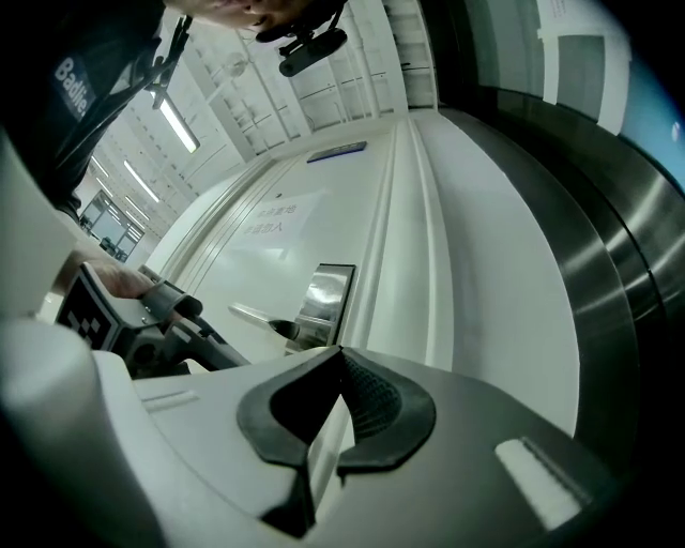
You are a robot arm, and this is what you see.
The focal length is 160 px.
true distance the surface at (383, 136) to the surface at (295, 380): 96.9 cm
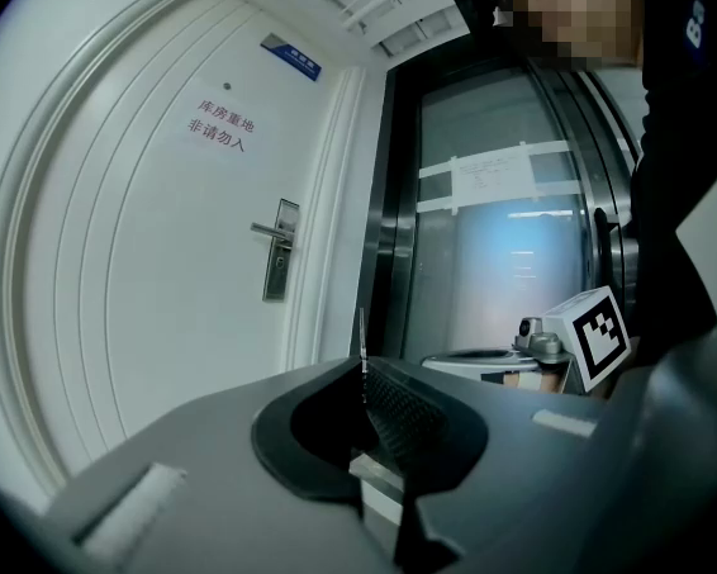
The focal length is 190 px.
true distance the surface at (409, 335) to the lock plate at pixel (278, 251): 60.2 cm
